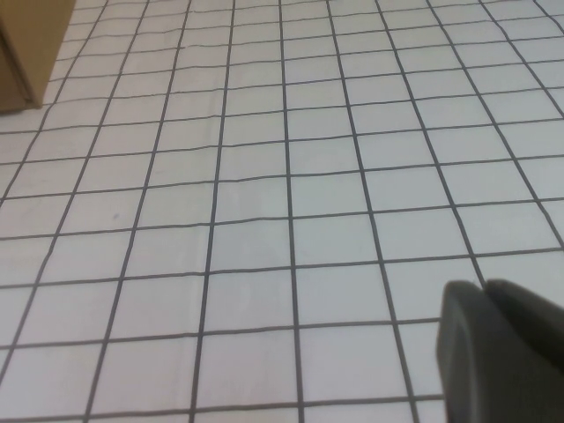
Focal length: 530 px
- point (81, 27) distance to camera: 0.550 m.
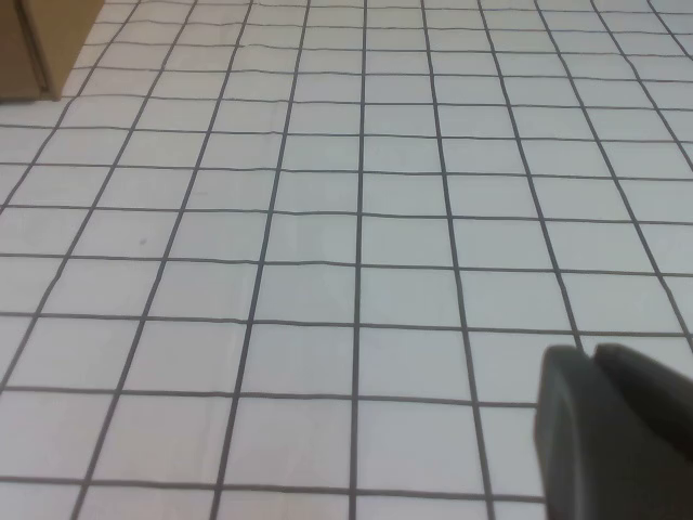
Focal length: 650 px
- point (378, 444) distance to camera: 0.247 m.
